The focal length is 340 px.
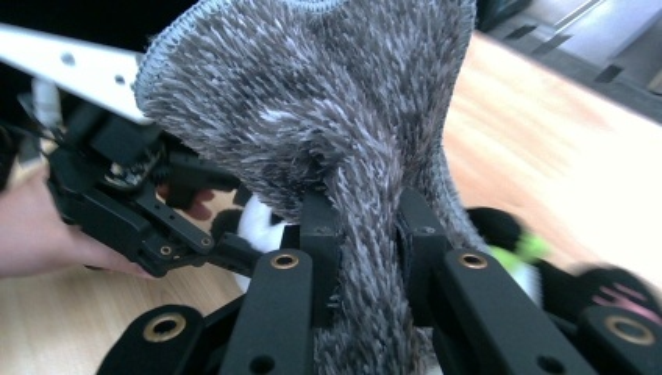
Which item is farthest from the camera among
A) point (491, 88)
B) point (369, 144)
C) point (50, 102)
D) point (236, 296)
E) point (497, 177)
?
point (491, 88)

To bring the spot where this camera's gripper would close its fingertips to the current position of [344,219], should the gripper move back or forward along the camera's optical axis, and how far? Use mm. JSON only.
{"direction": "back", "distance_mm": 30}

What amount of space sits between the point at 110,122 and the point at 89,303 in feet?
0.625

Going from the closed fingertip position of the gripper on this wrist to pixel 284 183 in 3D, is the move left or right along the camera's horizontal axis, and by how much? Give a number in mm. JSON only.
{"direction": "left", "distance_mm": 22}

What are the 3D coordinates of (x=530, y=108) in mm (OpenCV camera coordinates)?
(218, -86, 369)

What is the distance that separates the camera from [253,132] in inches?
3.57

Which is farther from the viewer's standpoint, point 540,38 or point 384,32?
point 540,38

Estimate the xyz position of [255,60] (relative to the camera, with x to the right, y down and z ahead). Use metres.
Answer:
(-0.020, -0.034, 0.090)

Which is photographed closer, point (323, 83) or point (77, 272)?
point (323, 83)

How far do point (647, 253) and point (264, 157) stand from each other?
0.335 meters

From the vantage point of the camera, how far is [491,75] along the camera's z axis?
0.402 m

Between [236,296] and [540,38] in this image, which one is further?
[540,38]

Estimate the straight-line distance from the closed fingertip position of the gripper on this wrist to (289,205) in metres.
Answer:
0.025

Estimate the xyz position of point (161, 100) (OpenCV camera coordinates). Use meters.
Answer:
(-0.044, -0.023, 0.089)

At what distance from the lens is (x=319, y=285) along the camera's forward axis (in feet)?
0.257

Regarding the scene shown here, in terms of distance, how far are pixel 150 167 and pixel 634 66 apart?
1798 mm

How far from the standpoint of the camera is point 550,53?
1.409m

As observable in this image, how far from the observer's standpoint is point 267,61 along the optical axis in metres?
0.090

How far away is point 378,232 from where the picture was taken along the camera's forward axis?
8.0 cm

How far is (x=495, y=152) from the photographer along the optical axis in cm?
33.8

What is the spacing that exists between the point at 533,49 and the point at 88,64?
5.537ft

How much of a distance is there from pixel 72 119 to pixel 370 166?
14.9 centimetres

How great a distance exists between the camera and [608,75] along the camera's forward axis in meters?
1.318

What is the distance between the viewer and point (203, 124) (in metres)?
0.090

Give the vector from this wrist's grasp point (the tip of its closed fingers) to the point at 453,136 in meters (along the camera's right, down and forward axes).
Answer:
(0.119, -0.059, 0.240)

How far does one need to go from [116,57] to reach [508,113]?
36.0 centimetres

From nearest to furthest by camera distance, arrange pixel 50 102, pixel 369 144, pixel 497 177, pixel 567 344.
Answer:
1. pixel 567 344
2. pixel 369 144
3. pixel 50 102
4. pixel 497 177
